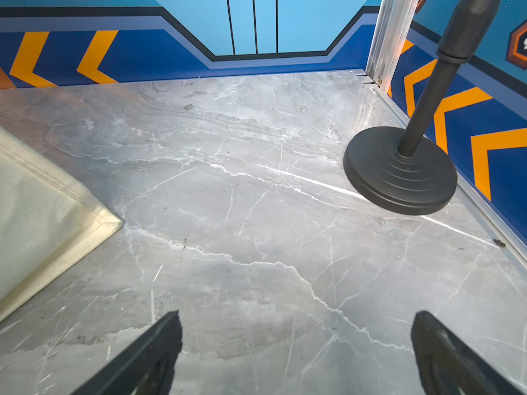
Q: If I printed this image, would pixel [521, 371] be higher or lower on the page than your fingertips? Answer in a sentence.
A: Pixel [521, 371] is lower in the image.
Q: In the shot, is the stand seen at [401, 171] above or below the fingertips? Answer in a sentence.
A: In the shot, the stand seen at [401, 171] is above the fingertips.
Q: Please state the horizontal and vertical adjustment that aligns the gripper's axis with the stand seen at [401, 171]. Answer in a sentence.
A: You point straight at the stand seen at [401, 171] after moving 9.9 centimeters right and 0.2 centimeters up.
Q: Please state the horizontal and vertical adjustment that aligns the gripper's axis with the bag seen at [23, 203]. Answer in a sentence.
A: You point straight at the bag seen at [23, 203] after moving 16.0 centimeters left and 2.1 centimeters up.
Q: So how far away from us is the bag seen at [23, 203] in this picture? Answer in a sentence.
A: Relative to the camera, the bag seen at [23, 203] sits at a depth of 13.6 centimeters.
